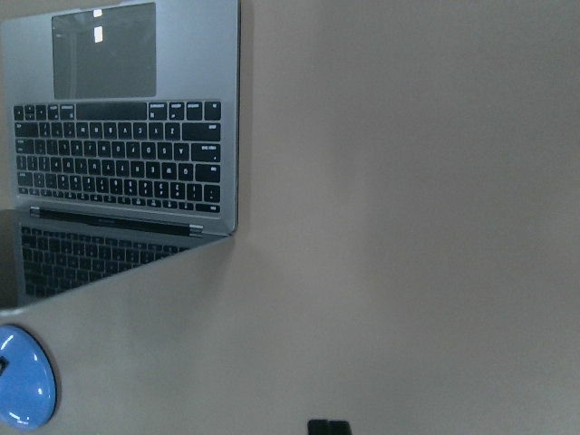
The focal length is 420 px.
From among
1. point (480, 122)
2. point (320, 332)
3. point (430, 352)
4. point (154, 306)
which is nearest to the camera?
point (480, 122)

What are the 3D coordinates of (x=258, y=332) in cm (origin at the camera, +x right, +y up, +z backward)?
(-3.0, -10.8, -39.1)

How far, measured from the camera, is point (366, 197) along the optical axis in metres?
0.334

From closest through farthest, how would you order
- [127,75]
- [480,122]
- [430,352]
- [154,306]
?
[480,122] < [430,352] < [127,75] < [154,306]

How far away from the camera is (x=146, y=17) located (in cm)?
38.7

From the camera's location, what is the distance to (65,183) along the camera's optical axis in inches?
17.82

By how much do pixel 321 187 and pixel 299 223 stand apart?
1.46 inches

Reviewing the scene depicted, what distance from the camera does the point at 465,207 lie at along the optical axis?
1.007 ft

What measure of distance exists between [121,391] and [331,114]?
0.384 m

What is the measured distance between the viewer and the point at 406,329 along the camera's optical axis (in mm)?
336

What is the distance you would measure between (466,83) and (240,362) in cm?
31.1

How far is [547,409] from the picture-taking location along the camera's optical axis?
303 millimetres

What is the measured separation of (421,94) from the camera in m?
0.309

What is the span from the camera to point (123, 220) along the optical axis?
42.8 cm

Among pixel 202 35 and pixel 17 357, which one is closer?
pixel 202 35

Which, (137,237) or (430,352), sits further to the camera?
(137,237)

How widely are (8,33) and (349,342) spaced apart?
0.488m

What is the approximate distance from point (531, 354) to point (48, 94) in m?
0.511

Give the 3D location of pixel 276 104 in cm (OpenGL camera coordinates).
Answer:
(-1.2, 9.4, -35.4)

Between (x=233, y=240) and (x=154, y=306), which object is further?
(x=154, y=306)

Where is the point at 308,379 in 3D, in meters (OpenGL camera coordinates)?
(0.016, -0.147, -0.377)

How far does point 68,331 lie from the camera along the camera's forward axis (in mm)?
496

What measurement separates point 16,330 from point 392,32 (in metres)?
0.546
